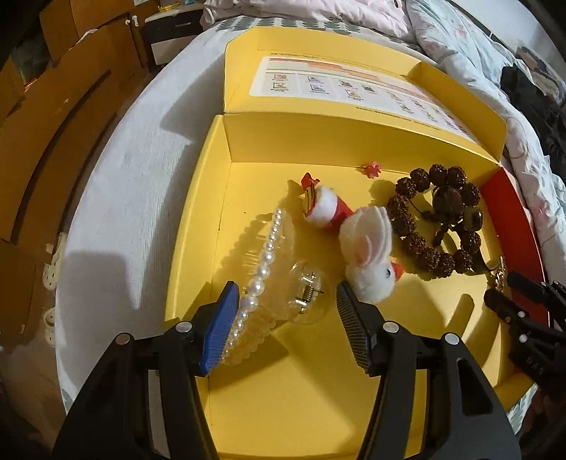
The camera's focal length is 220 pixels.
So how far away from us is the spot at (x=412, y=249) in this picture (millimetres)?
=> 145 millimetres
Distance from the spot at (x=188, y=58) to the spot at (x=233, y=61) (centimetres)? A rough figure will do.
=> 27 centimetres
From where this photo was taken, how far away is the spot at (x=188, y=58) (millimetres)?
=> 284 millimetres
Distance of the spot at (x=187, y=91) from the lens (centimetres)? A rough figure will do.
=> 22 centimetres
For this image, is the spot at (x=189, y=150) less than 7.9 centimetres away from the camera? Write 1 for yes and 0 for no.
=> 0
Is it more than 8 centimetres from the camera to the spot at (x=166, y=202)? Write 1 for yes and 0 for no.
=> 1
